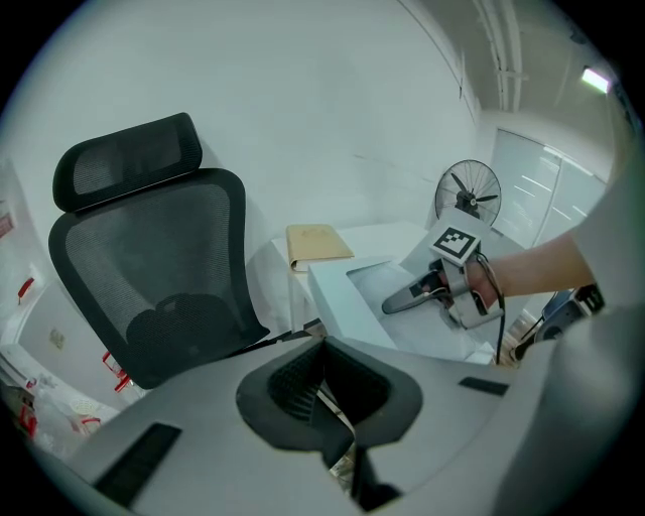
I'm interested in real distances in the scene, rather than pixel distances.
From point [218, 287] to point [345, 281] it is 33 centimeters.
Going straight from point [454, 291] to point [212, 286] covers 51 centimeters.
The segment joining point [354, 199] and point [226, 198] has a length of 54 centimeters.
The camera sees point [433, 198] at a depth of 116 centimeters.
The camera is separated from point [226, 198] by 32 centimeters.
